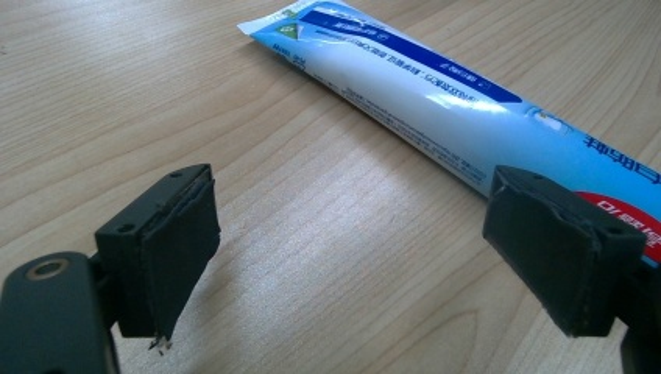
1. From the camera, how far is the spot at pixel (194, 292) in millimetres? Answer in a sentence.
The spot at pixel (194, 292) has a depth from the camera of 110 mm.
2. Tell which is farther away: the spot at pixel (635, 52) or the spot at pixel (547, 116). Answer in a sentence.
Of the spot at pixel (635, 52) and the spot at pixel (547, 116), the one with the larger depth is the spot at pixel (635, 52).
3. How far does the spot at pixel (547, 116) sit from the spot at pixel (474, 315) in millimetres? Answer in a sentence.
The actual distance between the spot at pixel (474, 315) and the spot at pixel (547, 116) is close to 75 mm.
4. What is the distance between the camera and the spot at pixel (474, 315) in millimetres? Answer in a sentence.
In this image, the depth of the spot at pixel (474, 315) is roughly 117 mm.
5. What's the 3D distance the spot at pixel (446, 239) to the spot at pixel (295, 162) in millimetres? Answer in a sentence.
The distance of the spot at pixel (446, 239) from the spot at pixel (295, 162) is about 67 mm.
